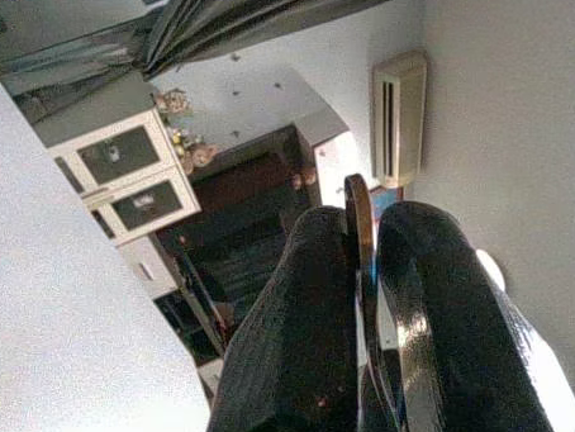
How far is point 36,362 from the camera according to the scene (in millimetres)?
416

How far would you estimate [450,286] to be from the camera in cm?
6.9

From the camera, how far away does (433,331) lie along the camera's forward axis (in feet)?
0.22

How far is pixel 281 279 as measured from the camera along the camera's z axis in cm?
7.6

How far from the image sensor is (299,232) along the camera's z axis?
0.291 ft

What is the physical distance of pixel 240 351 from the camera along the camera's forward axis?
0.07 metres

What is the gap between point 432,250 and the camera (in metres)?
0.07

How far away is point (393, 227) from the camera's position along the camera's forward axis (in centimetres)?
8.4

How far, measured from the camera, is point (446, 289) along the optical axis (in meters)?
0.07
